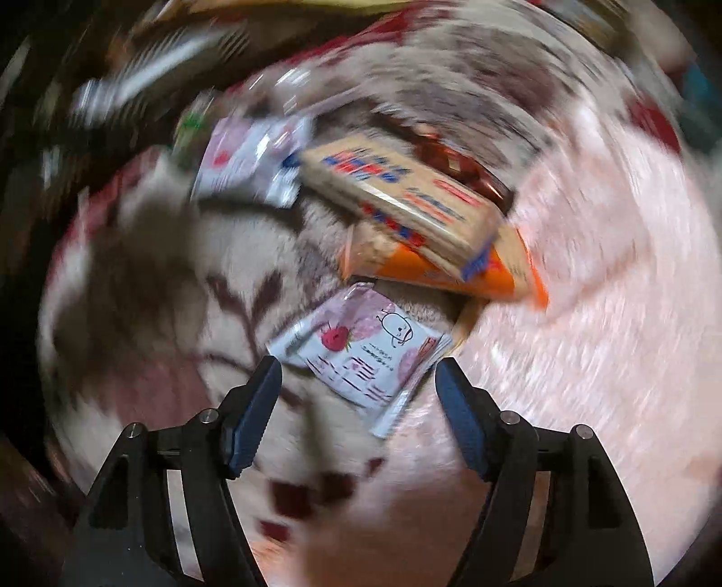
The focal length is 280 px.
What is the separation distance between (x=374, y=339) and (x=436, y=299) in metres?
0.049

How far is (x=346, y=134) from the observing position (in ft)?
0.631

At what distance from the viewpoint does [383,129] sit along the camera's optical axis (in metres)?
0.196

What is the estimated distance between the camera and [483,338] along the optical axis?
13.7 cm

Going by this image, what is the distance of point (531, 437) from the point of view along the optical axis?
61 millimetres

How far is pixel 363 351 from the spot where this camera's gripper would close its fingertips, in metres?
0.013

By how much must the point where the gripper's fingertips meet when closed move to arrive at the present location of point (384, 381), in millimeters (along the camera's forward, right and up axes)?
(9, 13, -7)

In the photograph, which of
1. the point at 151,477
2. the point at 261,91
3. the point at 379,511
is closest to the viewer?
the point at 151,477

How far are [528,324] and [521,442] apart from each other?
0.098 m

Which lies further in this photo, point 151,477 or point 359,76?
point 359,76

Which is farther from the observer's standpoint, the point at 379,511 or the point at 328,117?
the point at 328,117

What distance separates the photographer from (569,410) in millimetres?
98

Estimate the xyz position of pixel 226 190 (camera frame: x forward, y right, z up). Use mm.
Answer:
(154, -83, 67)

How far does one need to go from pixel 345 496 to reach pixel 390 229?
0.151 meters

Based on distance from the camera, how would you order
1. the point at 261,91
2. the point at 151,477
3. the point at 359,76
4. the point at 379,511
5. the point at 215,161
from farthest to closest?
the point at 359,76, the point at 261,91, the point at 215,161, the point at 379,511, the point at 151,477

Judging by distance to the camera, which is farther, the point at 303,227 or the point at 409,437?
the point at 303,227

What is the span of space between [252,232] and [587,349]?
21.3 centimetres

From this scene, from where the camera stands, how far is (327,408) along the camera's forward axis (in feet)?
0.485

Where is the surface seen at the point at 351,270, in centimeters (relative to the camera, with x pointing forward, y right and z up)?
(13.9, -0.3, 1.3)

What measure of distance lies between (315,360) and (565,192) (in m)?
0.186

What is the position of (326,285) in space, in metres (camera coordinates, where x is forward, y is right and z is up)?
(0.164, -0.019, 0.006)

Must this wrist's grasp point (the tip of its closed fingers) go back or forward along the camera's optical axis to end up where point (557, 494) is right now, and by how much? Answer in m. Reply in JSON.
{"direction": "back", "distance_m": 0.080}

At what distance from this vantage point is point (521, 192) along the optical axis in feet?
0.628

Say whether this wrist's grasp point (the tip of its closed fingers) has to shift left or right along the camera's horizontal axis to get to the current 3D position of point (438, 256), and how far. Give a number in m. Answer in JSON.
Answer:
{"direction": "right", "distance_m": 0.037}

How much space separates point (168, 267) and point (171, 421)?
3.98 inches

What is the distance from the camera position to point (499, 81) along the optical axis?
0.820 feet

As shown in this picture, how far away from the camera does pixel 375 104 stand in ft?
0.619
